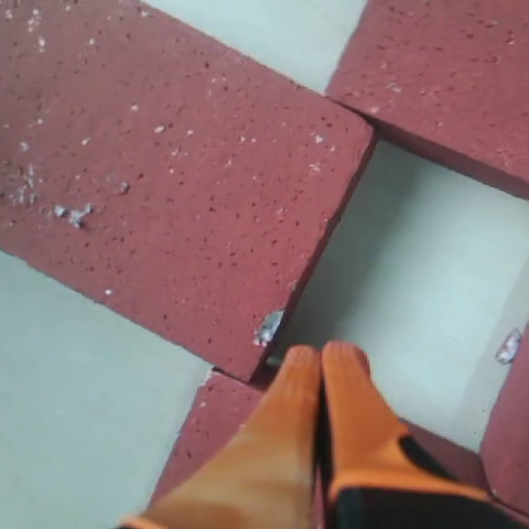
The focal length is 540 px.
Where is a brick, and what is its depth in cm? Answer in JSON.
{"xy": [214, 168], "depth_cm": 22.8}
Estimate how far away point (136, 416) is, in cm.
28.2
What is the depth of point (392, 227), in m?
0.27
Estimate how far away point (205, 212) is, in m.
0.23
